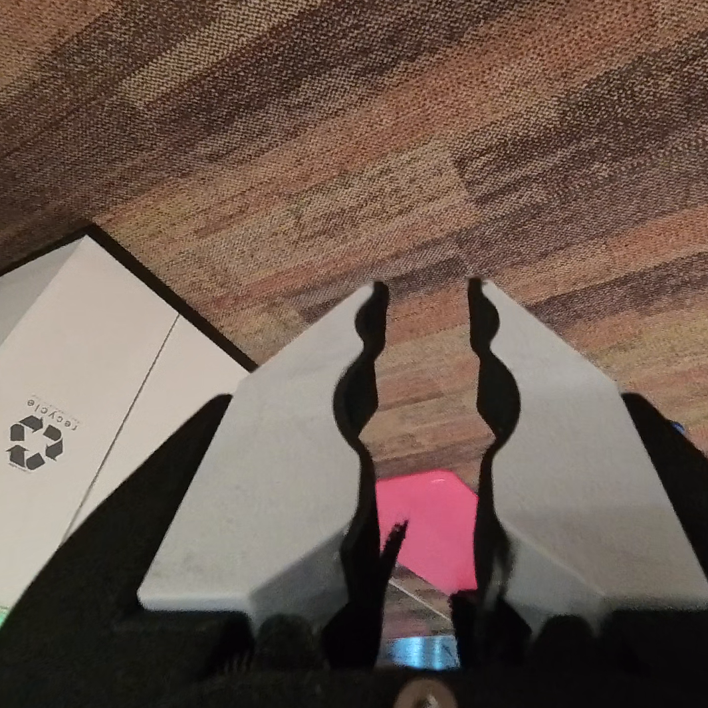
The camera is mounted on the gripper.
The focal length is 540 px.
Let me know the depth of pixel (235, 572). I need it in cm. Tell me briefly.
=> Somewhere near 6.9 cm.
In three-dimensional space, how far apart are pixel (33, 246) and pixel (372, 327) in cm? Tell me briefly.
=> Somewhere around 137.4 cm.
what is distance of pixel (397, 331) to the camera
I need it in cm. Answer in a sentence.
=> It's about 130.6 cm away.
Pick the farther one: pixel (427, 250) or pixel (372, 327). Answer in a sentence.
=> Pixel (427, 250) sits farther back.
